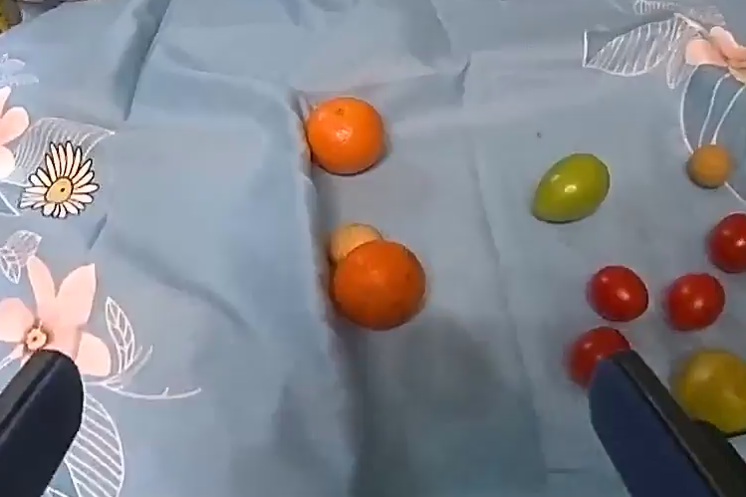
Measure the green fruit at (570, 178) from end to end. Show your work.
Real size ≈ 3.5 cm
Opposite edges: (570, 155), (570, 221)
Size in pixels = 221 - 155 = 66 px
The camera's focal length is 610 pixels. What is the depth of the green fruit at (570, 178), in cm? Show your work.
Depth = focal length * real size / size in pixels = 610 * 3.5 / 66 = 32.3 cm
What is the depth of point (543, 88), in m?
0.38
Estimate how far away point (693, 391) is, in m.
0.21
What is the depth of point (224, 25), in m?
0.48
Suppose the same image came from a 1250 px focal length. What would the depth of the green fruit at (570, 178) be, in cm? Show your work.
Depth = focal length * real size / size in pixels = 1250 * 3.5 / 66 = 66.3 cm
